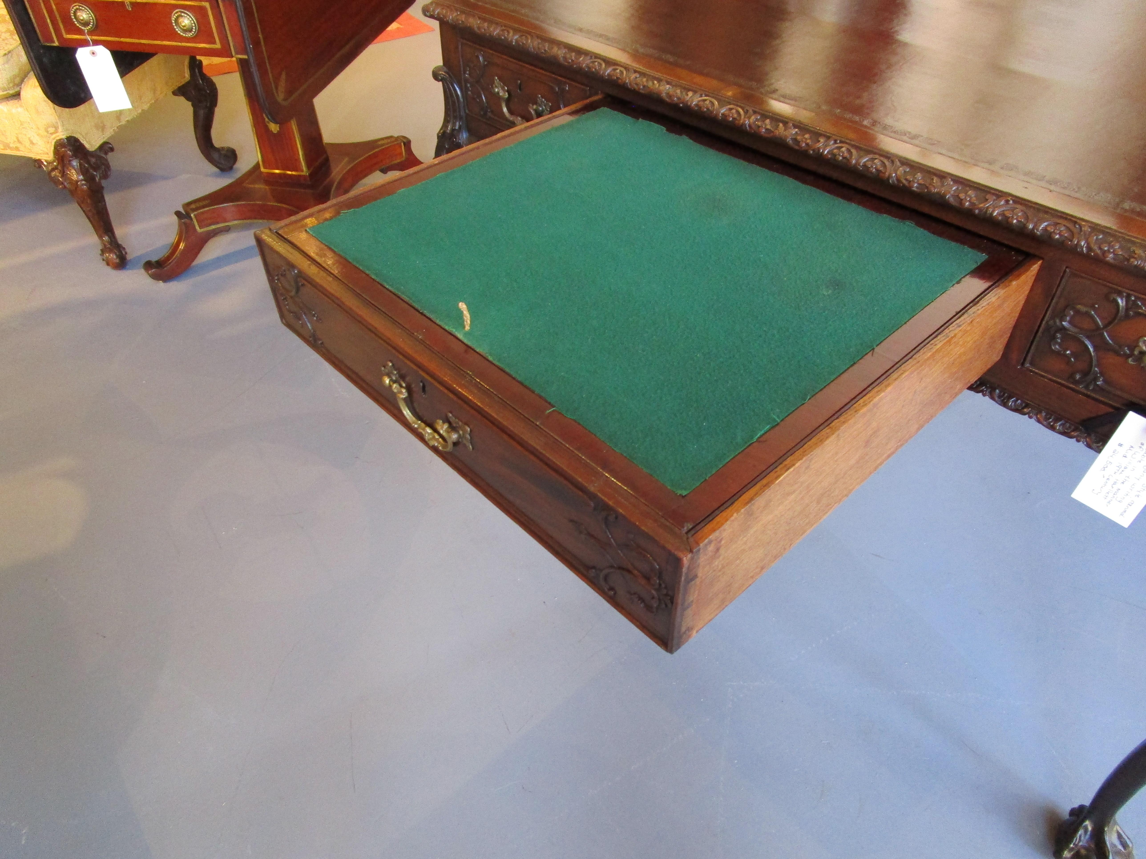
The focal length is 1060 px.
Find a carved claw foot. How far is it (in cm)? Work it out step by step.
Position in the image: (87, 189)
Opposite edges: (64, 137), (120, 267)
Span in the image = √((120 − 64)² + (267 − 137)²) = 142 px
True span ≈ 27.5 cm
Distance = focal length × true span / span in the image = 1060 × 27.5 / 142 = 205.3 cm
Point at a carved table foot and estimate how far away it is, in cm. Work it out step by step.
Position in the image: (274, 197)
Opposite edges: (143, 263), (409, 142)
Span in the image = √((409 − 143)² + (263 − 142)²) = 292 px
True span ≈ 59.0 cm
Distance = focal length × true span / span in the image = 1060 × 59.0 / 292 = 214.2 cm
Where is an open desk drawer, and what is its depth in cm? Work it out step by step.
Position in the image: (709, 322)
Opposite edges: (274, 288), (973, 379)
Span in the image = √((973 − 274)² + (379 − 288)²) = 705 px
True span ≈ 66.3 cm
Distance = focal length × true span / span in the image = 1060 × 66.3 / 705 = 99.7 cm
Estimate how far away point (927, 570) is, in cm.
157.6
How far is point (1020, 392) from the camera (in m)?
1.126
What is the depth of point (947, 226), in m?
1.100
